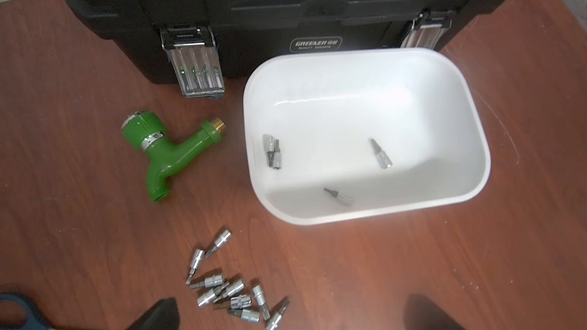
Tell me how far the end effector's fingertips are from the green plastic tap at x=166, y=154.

That's about 0.224 m.

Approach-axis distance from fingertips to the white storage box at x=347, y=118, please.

About 0.245 m.

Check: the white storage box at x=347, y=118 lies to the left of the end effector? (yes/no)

no

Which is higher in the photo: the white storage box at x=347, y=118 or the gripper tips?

The white storage box at x=347, y=118 is higher in the photo.

